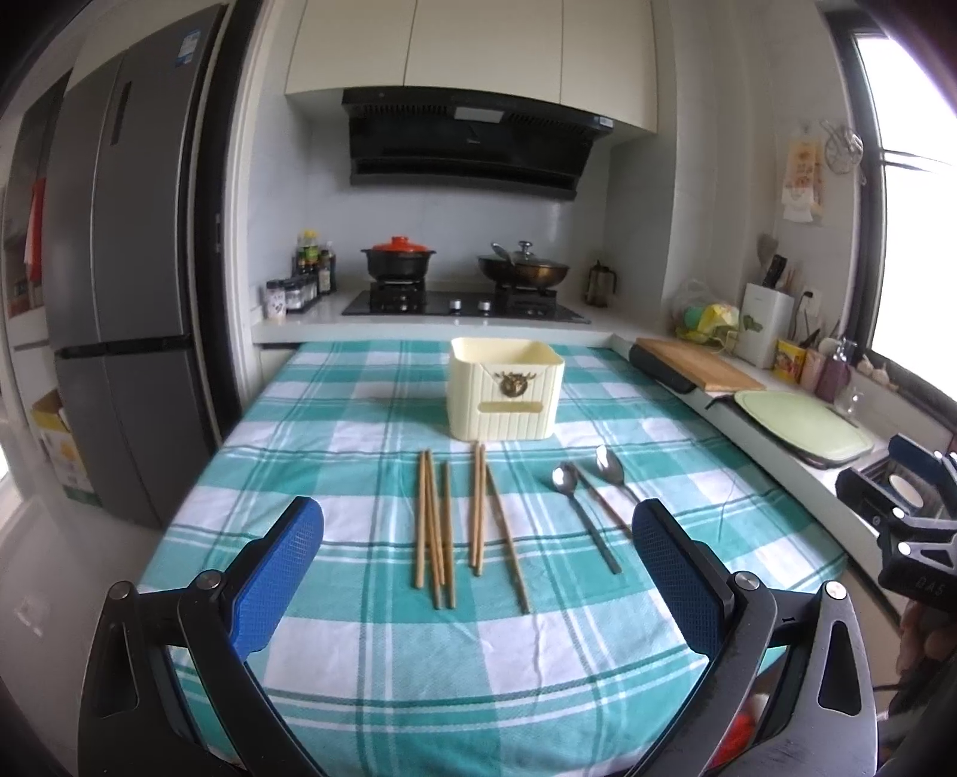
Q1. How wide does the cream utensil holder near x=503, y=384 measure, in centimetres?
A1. 16.4cm

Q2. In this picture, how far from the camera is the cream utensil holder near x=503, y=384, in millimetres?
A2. 515mm

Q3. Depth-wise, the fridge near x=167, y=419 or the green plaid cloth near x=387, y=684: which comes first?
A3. The green plaid cloth

